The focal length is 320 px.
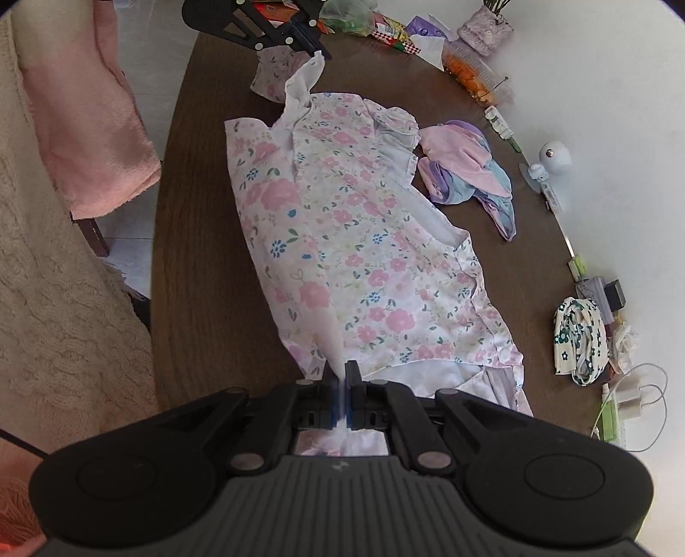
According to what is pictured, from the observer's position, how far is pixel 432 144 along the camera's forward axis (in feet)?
1.38

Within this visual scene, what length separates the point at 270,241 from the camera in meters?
0.14

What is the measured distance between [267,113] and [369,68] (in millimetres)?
292

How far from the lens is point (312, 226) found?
283mm

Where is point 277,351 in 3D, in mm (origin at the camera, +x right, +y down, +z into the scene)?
(-48, 45, 230)

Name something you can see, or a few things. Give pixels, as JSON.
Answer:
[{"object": "cream knit sweater", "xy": [52, 300]}]

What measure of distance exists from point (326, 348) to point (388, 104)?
463 mm

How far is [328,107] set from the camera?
0.35 metres

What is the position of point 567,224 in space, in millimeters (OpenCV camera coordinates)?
(546, -160, 624)

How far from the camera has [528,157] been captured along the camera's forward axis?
0.70 metres

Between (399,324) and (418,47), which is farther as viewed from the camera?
(418,47)

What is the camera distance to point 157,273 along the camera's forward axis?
0.21m

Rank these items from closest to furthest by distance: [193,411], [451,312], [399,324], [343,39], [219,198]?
1. [193,411]
2. [219,198]
3. [399,324]
4. [451,312]
5. [343,39]

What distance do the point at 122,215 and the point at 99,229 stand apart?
120 millimetres

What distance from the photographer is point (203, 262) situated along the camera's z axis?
22.8cm

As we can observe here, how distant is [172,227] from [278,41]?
18.5cm

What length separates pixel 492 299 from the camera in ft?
1.23

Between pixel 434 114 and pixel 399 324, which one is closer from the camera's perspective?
pixel 399 324
